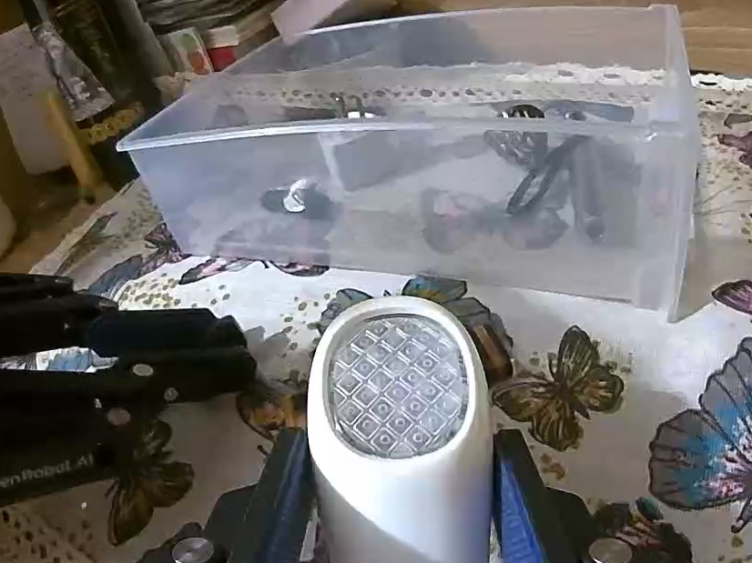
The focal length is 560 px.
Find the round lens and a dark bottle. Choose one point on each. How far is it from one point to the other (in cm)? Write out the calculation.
Round lens: pixel (399, 387), depth: about 10.9 cm
Dark bottle: pixel (65, 8), depth: about 31.2 cm
Offset across the image: about 33.4 cm
Depth offset = 31.2 - 10.9 = 20.3 cm
Distance = sqrt(offset across the image^2 + depth offset^2) = sqrt(33.4^2 + 20.3^2) = 39.1 cm
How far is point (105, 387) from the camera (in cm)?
15.2
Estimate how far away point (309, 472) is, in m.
0.104
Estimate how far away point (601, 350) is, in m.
0.186
